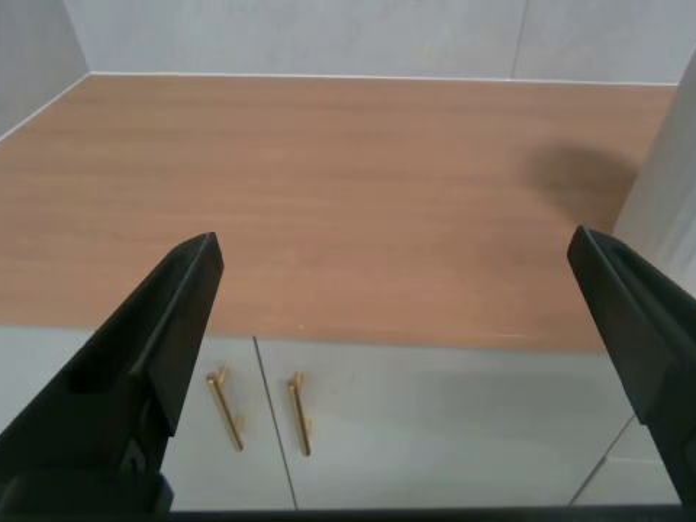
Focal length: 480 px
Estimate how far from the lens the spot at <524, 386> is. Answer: Roughly 0.466 m
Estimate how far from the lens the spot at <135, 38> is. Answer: Roughly 0.843 m
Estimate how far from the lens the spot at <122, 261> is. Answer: Roughly 0.482 m
